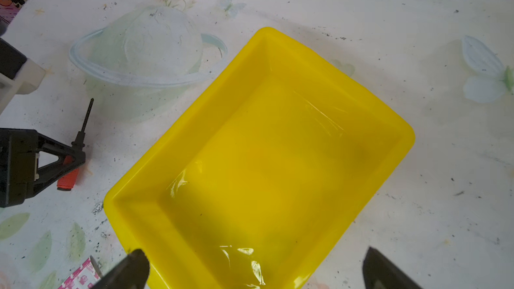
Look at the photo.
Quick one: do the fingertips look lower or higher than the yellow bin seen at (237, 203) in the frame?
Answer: lower
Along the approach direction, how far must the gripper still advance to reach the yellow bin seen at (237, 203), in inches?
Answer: 5.3 inches
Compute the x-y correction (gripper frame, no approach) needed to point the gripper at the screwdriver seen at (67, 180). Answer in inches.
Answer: 9.7 inches left, 3.8 inches down
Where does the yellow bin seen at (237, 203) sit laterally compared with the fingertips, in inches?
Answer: 0.7 inches left
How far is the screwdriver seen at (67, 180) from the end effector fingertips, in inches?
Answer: 12.4 inches
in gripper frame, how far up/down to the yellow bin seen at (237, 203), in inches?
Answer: 3.9 inches down
